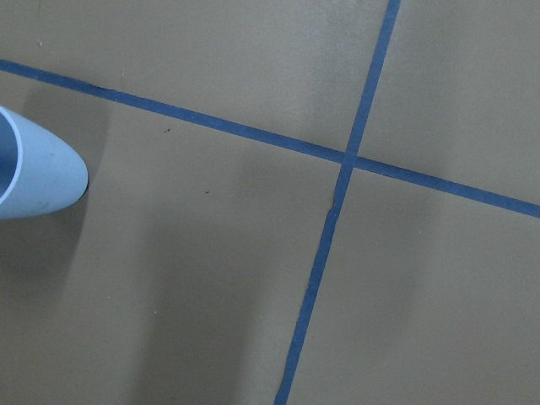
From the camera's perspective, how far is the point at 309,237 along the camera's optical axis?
0.334 meters

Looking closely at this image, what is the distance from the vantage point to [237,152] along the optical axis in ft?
1.117

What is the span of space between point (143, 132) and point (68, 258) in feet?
0.424

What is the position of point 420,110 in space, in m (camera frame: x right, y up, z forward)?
(0.129, 0.078, 0.335)

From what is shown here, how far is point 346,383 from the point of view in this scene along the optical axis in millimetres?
327

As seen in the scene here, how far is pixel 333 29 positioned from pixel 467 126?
142mm

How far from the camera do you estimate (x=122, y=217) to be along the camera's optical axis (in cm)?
34.2

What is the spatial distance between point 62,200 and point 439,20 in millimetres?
352

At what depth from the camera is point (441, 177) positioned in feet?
1.089

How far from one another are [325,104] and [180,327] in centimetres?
23.0

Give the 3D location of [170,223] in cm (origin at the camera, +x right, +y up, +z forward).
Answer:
(-8.8, -1.9, 34.0)

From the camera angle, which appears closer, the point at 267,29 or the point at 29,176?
the point at 29,176

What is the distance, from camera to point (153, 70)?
1.139ft

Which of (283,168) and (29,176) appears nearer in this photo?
(29,176)

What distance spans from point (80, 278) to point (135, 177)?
3.93 inches

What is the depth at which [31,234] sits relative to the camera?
13.58 inches

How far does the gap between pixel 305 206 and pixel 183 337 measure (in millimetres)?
154

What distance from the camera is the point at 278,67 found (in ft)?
1.124

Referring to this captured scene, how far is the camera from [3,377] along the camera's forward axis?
339 millimetres

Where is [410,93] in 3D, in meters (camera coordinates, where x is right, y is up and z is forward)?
(0.120, 0.093, 0.337)
